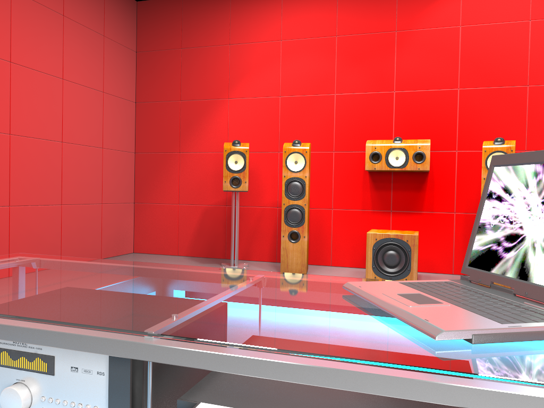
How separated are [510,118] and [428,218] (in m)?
0.99

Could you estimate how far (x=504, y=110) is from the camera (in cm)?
369

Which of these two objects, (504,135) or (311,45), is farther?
(311,45)

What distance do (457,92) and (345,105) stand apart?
903mm

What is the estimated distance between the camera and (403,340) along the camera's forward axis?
637mm

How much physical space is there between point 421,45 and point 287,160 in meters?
1.48

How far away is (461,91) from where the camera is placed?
3779 millimetres

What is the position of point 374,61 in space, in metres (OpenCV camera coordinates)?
(0.86, -1.20, 3.98)

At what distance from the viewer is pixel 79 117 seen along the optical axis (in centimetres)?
394

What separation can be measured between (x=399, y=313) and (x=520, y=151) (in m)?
3.46

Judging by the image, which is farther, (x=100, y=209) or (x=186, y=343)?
(x=100, y=209)

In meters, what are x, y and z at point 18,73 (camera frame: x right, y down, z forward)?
(-1.79, -0.92, 3.33)

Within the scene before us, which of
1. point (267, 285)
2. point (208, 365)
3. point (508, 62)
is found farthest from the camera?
point (508, 62)

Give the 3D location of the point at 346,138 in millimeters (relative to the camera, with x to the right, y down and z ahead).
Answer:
(644, -561, 4063)

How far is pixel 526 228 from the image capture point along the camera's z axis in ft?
2.83

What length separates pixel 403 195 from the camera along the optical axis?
3.93 m

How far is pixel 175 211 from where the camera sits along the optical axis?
15.0ft

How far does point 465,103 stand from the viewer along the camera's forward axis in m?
3.77

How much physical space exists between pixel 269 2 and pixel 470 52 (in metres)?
1.79

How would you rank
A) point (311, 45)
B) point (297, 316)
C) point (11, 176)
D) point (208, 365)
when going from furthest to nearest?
1. point (311, 45)
2. point (11, 176)
3. point (297, 316)
4. point (208, 365)

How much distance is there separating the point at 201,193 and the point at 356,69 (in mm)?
1803

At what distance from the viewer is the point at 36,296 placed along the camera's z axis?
846mm

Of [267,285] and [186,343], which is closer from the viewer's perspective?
[186,343]
